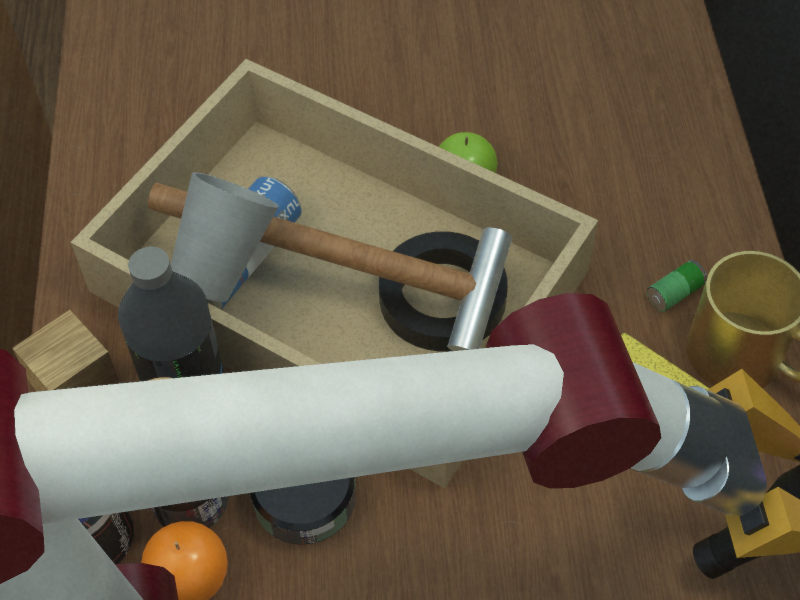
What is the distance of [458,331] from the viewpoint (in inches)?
42.13

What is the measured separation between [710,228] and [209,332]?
49.5cm

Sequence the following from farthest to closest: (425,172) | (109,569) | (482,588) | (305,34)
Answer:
(305,34) → (425,172) → (482,588) → (109,569)

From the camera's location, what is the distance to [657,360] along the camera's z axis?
106.8 centimetres

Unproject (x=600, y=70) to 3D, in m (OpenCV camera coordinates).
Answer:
(0.208, -0.238, 1.307)

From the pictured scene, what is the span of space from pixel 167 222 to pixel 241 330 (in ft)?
0.674

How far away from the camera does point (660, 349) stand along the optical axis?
1.114 m

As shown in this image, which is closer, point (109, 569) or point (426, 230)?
point (109, 569)

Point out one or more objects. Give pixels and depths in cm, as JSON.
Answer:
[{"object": "cup", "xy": [219, 233], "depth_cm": 102.7}, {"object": "cube", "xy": [65, 357], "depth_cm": 104.9}]

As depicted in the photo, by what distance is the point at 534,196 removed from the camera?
111.7cm

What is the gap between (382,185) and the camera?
1219 mm

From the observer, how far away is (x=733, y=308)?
1.125m

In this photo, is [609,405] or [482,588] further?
[482,588]

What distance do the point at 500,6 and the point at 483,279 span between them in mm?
414

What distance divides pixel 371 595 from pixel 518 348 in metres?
0.339

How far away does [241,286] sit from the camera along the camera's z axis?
115.4 centimetres

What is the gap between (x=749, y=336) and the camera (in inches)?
40.06

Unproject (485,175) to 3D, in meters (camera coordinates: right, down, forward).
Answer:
(0.077, -0.112, 1.132)
